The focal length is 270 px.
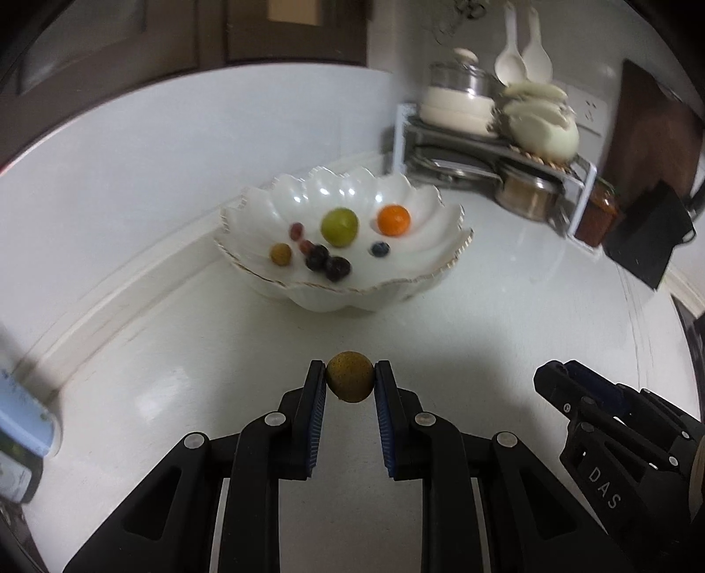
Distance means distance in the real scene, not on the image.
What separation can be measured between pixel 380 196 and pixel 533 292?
0.254 metres

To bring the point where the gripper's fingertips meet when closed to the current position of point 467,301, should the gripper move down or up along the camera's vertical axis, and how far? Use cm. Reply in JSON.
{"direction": "up", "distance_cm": 3.2}

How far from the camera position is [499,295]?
0.946 ft

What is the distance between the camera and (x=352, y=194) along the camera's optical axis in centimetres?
38.6

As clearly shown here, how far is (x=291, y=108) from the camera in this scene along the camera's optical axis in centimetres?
31.7

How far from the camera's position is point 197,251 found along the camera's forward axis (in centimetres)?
30.2

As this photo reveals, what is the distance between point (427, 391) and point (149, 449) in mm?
242

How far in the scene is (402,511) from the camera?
13.9 centimetres

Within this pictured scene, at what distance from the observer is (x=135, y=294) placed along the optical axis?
0.809 feet

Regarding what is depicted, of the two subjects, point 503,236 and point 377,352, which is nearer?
point 377,352

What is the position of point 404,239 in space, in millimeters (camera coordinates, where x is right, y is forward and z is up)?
(71, 341, 76)

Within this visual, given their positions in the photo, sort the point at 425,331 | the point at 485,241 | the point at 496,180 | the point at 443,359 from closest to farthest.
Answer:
the point at 443,359, the point at 425,331, the point at 485,241, the point at 496,180

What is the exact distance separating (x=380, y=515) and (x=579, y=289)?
396 millimetres

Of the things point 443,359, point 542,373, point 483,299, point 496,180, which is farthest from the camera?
point 496,180

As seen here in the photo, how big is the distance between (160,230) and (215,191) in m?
0.087

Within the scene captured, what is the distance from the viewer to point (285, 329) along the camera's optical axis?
25.2 cm

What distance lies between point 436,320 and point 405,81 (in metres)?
0.578

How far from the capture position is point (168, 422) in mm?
175

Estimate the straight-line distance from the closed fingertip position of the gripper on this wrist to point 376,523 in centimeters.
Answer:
11.6

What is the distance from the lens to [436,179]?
558 mm

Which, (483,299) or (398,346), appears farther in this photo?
(483,299)

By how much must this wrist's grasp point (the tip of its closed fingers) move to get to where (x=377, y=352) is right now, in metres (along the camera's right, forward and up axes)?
(0.025, 0.104, -0.013)

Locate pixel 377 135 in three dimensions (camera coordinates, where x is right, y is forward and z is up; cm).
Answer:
(6.0, 50.9, 35.3)

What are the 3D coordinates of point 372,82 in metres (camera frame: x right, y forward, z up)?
(0.045, 0.407, 0.425)

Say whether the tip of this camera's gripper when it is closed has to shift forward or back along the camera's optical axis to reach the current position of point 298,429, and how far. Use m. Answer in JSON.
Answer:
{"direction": "back", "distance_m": 0.059}

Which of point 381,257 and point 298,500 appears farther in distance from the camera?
point 381,257

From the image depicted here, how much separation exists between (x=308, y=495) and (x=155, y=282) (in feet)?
0.931
